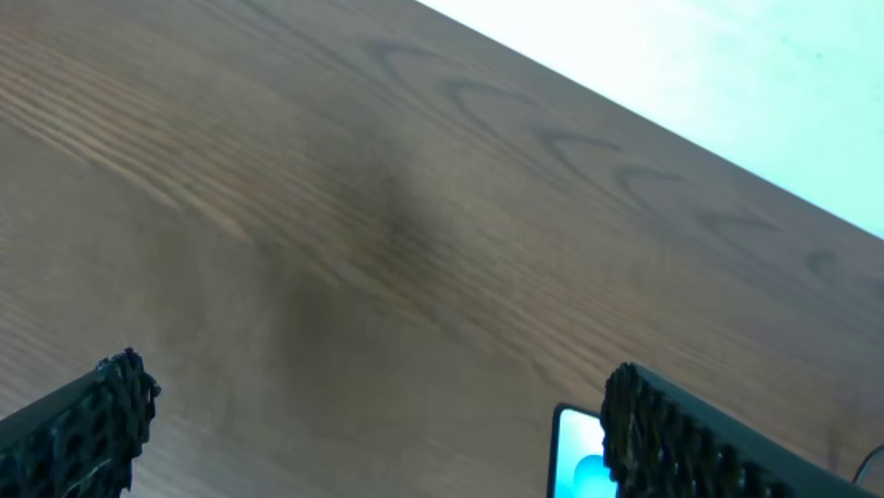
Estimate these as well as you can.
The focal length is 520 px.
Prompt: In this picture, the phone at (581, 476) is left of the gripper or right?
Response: right

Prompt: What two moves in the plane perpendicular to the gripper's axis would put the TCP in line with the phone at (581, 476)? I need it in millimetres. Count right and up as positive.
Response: 152, -271

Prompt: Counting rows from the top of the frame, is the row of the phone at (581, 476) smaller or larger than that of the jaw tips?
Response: larger

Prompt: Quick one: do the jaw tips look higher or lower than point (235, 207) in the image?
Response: lower

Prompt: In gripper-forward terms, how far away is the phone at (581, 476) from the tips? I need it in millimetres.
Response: 186

